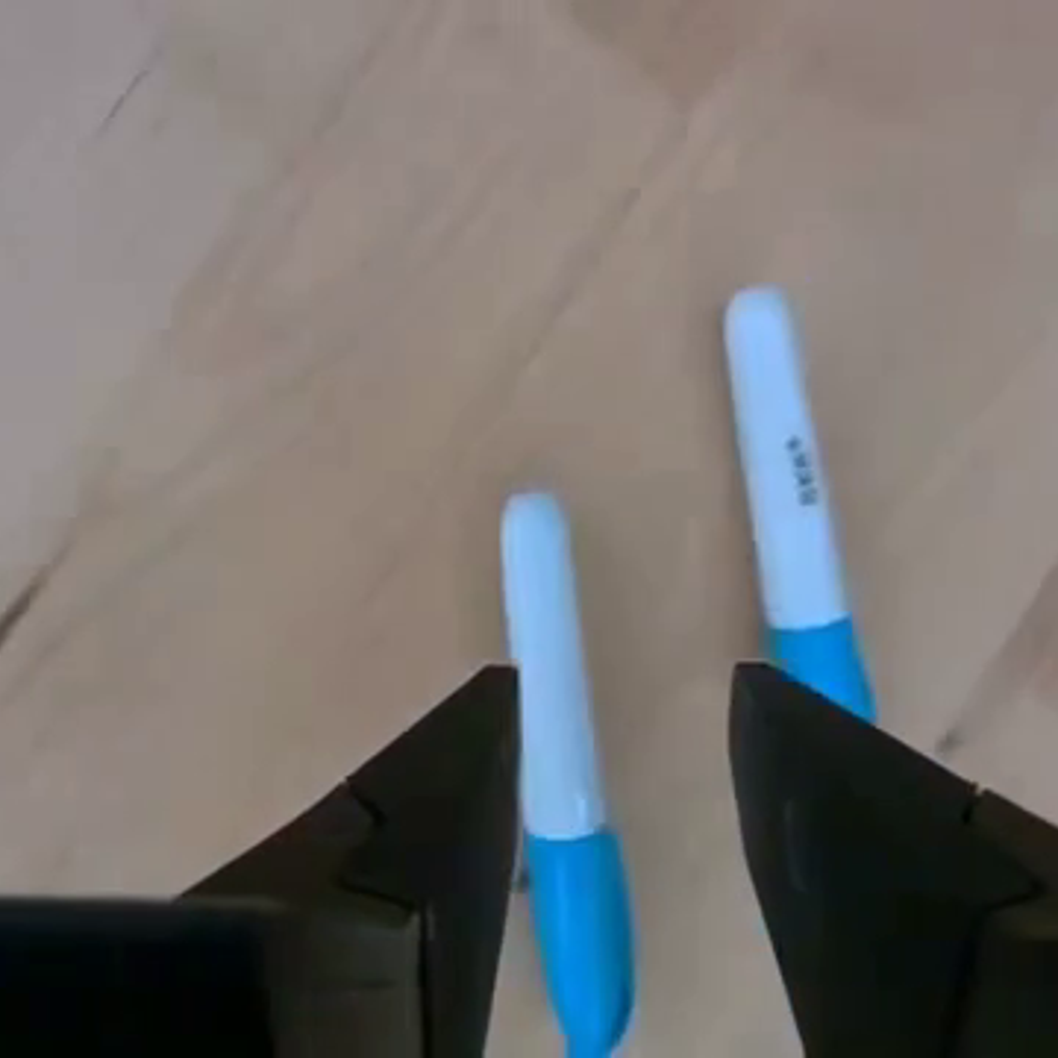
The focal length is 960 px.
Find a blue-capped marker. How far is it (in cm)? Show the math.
Pixel: (789, 501)
Opposite edges: (749, 516), (830, 499)
Apparent span = √((830 − 749)² + (516 − 499)²) = 83 px
Physical span ≈ 1.2 cm
Depth = focal length × physical span ÷ apparent span = 960 × 1.2 ÷ 83 = 13.9 cm
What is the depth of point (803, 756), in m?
0.078
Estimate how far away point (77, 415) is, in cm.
13.4
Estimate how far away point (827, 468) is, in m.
0.153
